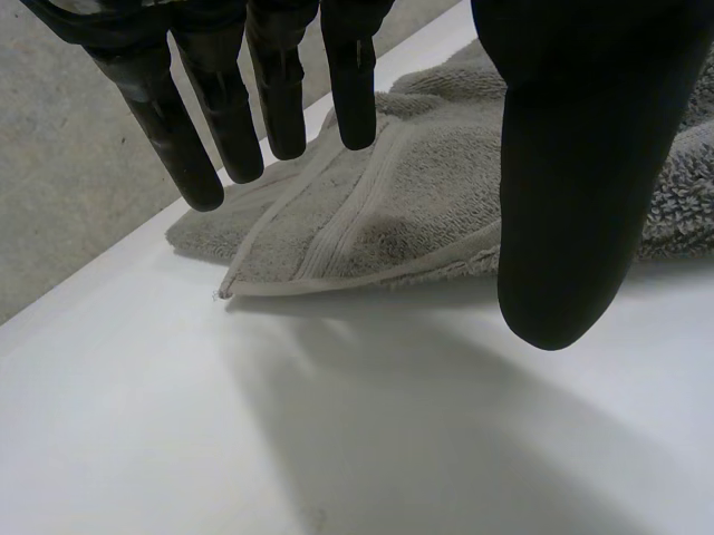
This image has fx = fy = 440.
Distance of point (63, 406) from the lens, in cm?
Looks like 28.3 cm.
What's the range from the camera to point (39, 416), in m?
About 0.291 m.
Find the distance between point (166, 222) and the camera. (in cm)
55.5 cm or so.
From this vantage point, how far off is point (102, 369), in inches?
I'd estimate 11.6 in.
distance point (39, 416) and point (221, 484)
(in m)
That's roughly 0.208 m.
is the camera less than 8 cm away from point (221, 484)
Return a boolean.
false
